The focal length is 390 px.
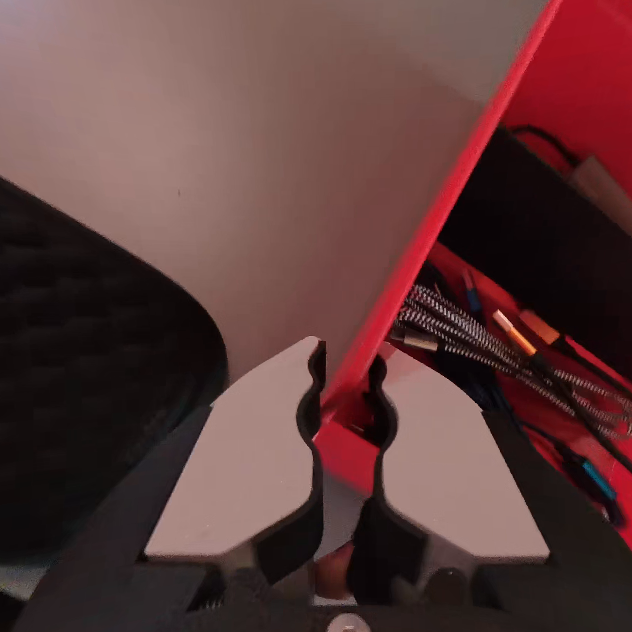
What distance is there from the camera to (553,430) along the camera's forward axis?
0.21 m

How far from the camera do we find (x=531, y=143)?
28.5 centimetres

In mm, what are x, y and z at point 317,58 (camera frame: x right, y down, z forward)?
(4, -155, 270)

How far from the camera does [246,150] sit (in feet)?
0.77

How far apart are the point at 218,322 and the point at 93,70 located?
0.468ft

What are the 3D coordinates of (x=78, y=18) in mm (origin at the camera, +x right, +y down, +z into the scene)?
(-118, -147, 235)

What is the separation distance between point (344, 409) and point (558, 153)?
0.806ft

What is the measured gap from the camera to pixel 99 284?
0.17 m

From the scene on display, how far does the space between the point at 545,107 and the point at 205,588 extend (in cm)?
32.7

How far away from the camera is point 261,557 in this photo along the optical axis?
0.06 m

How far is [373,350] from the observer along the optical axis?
111 mm

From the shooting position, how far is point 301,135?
24.8 centimetres

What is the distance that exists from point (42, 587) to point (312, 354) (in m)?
0.08

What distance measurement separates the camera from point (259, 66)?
0.26 m

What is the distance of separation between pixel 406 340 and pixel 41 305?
0.16 meters

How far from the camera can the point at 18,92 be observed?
213mm

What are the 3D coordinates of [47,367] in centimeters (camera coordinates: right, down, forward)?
(-10.1, 2.2, 15.8)
